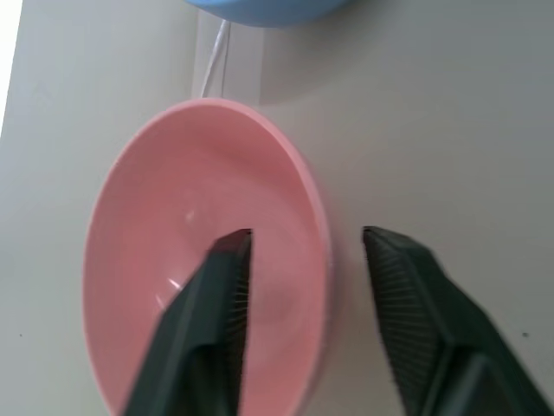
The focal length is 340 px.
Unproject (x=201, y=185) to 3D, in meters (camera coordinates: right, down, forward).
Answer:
(-0.038, -0.012, 0.171)

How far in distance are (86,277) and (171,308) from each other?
0.124m

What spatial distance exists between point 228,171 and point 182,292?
9.9 centimetres

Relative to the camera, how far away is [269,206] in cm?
15.9

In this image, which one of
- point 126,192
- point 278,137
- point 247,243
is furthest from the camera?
point 126,192

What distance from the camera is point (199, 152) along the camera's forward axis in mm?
157

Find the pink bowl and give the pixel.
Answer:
(164,225)

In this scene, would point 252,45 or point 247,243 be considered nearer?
point 247,243

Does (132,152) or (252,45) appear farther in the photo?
(252,45)

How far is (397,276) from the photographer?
0.249 ft

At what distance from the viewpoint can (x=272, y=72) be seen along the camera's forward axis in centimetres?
19.4

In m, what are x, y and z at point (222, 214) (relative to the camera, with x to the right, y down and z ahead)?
(-0.028, 0.002, 0.174)

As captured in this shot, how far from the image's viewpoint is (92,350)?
158mm

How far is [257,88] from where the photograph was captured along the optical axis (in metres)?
0.200

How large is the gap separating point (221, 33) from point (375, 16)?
10.7 centimetres

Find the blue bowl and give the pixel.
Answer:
[264, 11]

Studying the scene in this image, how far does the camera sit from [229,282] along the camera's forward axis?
7.0 cm

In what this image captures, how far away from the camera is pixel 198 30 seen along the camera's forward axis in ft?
0.764
